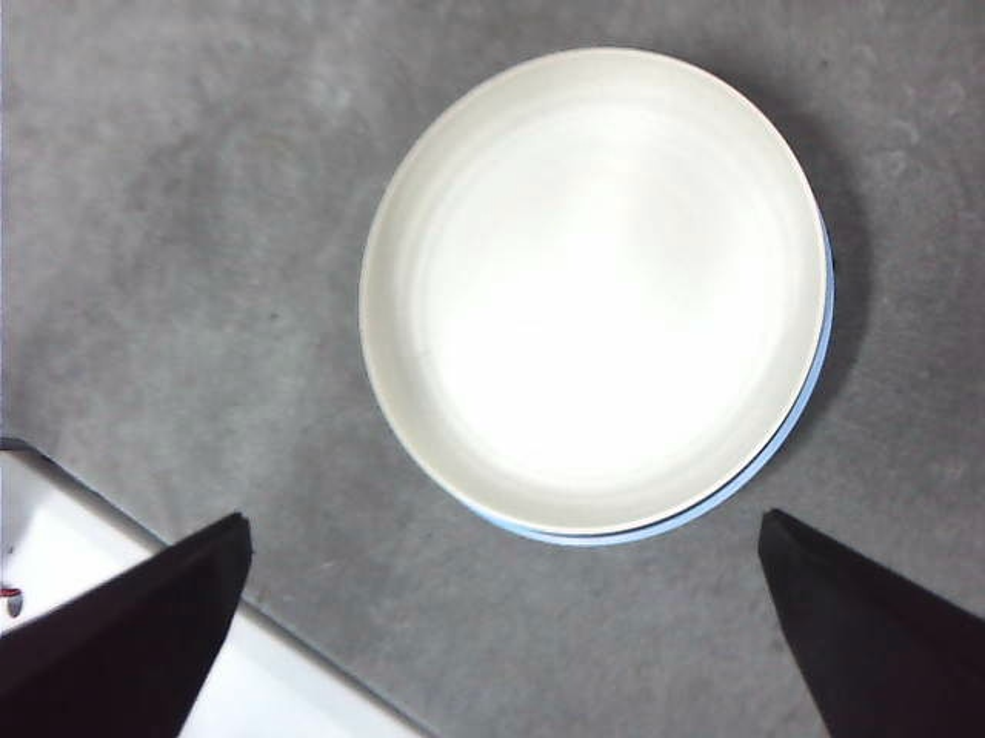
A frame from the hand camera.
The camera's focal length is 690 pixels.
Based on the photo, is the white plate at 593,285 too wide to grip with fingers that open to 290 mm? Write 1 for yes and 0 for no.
0
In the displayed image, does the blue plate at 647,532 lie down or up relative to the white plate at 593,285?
down
